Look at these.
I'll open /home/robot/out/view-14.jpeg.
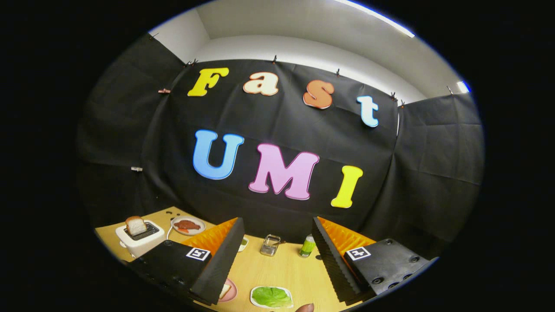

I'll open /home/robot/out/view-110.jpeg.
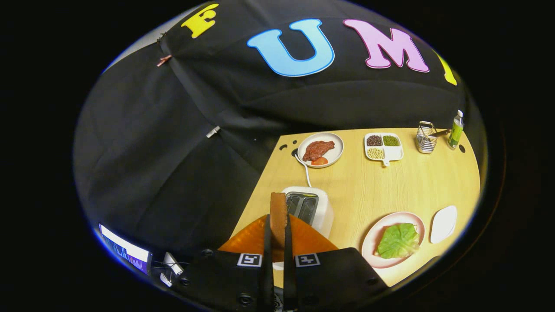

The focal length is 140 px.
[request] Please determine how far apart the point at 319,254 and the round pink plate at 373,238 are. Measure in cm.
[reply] 36.1
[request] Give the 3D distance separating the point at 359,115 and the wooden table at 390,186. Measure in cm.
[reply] 40.2
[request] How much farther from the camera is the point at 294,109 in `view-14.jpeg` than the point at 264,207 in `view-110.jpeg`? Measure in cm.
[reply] 25.5
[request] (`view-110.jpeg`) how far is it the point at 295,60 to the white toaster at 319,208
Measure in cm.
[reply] 59.2
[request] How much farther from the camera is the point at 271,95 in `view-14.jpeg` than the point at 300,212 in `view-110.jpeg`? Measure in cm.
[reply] 50.9
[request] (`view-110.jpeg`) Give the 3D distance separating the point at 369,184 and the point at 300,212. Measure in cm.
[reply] 29.2
